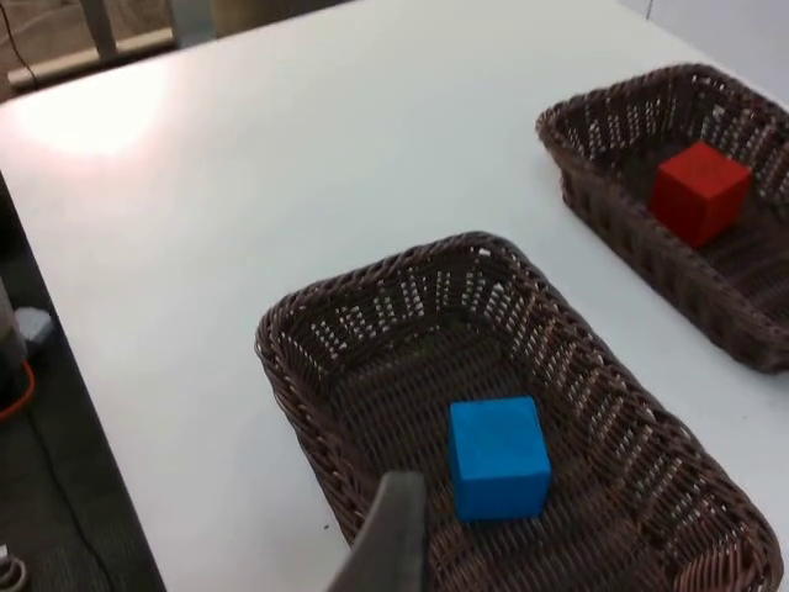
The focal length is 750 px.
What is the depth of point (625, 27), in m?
0.847
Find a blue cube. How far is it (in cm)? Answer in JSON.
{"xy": [499, 463], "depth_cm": 40.4}
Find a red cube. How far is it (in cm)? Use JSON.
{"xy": [703, 188], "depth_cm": 54.9}
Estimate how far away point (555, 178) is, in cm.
67.0
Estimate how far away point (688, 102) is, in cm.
66.1
